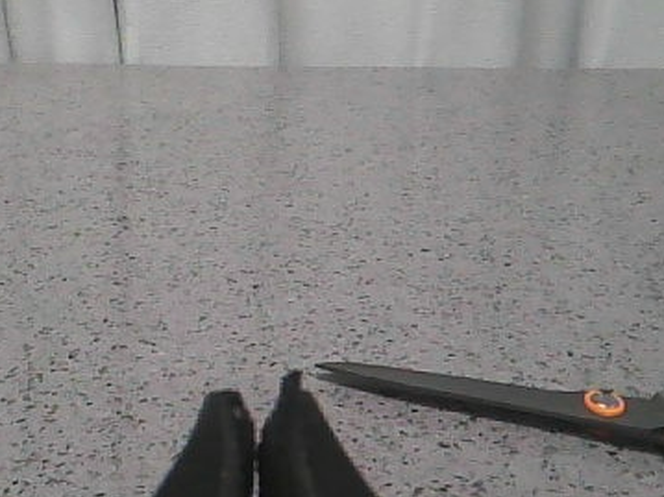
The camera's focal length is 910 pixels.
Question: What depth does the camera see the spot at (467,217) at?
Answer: Approximately 394 millimeters.

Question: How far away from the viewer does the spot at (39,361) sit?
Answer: That's 282 millimeters.

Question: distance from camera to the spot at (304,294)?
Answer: Around 328 millimeters.

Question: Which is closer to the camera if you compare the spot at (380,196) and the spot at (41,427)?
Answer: Closer: the spot at (41,427)

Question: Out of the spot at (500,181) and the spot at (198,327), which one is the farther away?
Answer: The spot at (500,181) is further.

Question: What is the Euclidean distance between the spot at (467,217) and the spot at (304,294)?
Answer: The distance is about 99 millimeters.

